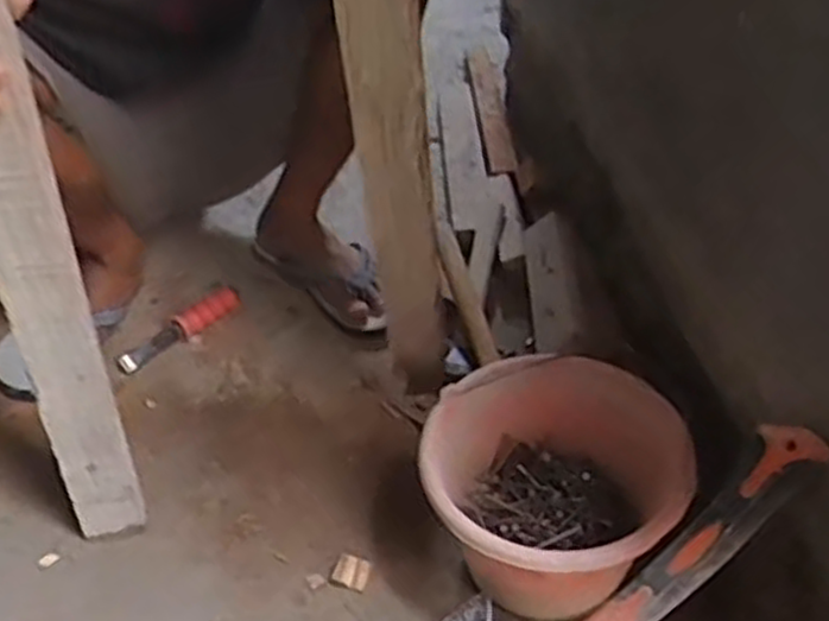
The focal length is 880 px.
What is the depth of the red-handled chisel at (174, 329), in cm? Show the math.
Opposite edges: (119, 371), (236, 290)
Actual span ≈ 17.3 cm
Apparent span = √((236 - 119)² + (371 - 290)²) = 142 px
Depth = focal length × actual span / apparent span = 880 × 17.3 / 142 = 107.2 cm
